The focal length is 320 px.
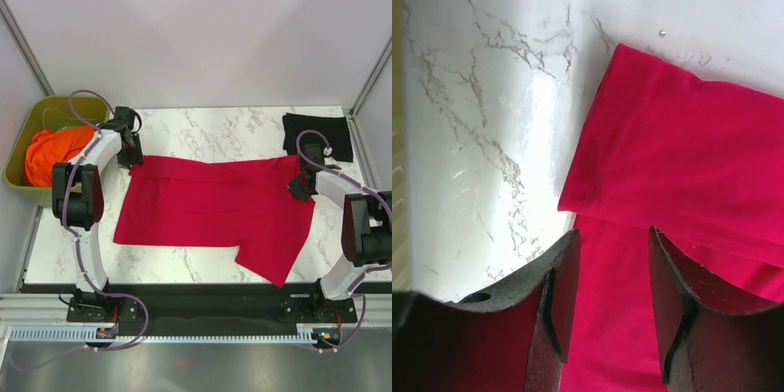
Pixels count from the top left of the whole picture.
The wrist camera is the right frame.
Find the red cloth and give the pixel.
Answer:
(718,139)

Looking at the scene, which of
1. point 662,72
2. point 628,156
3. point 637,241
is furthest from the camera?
point 637,241

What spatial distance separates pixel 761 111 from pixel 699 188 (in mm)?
52

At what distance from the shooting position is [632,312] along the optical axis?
0.227 meters

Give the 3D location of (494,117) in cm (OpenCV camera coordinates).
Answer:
(-5.0, -4.2, 17.6)

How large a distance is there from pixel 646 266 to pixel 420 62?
171 mm

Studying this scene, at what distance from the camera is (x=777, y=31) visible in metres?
0.150

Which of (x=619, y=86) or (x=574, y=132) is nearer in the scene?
(x=619, y=86)

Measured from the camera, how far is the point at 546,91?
0.169 meters

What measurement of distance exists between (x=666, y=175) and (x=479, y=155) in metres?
0.105

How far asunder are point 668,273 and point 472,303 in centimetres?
5.4

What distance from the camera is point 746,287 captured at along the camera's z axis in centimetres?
21.2

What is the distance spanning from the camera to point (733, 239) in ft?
0.630

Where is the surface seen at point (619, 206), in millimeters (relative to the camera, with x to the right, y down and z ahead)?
(19, 6, 186)

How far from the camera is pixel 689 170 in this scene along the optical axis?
0.175 meters

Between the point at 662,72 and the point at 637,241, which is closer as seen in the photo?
the point at 662,72

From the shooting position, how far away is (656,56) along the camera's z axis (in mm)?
159

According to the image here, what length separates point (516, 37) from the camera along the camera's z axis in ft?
0.520
